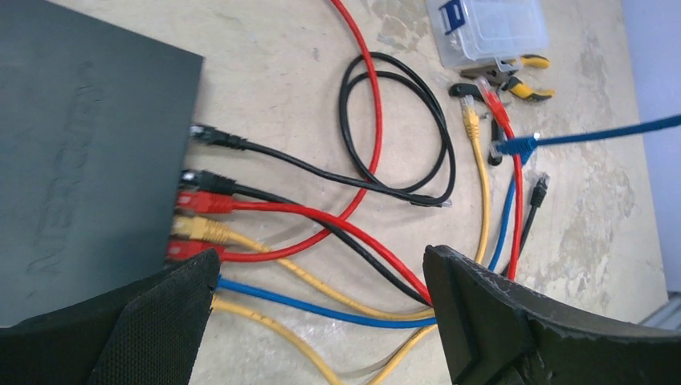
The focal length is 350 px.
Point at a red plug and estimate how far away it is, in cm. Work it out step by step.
Pixel: (201, 202)
Opposite edges: (176, 200), (233, 204)
Size in pixels = sqrt((233 - 176)**2 + (204 - 200)**2) = 57 px
Real size ~ 3.2 cm
Distance from the camera = focal length * real size / size in pixels = 350 * 3.2 / 57 = 19.6 cm
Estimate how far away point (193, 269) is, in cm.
11.6
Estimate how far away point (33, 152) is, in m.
0.164
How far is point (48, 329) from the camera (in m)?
0.063
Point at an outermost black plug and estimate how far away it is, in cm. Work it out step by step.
Pixel: (201, 180)
Opposite edges: (180, 177), (234, 185)
Size in pixels = sqrt((234 - 180)**2 + (185 - 177)**2) = 55 px
Real size ~ 3.1 cm
Distance from the camera = focal length * real size / size in pixels = 350 * 3.1 / 55 = 19.7 cm
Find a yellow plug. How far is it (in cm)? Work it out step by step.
Pixel: (471, 120)
Opposite edges: (467, 95), (474, 139)
Size in pixels = sqrt((474 - 467)**2 + (139 - 95)**2) = 45 px
Real size ~ 4.5 cm
Distance from the camera = focal length * real size / size in pixels = 350 * 4.5 / 45 = 35.0 cm
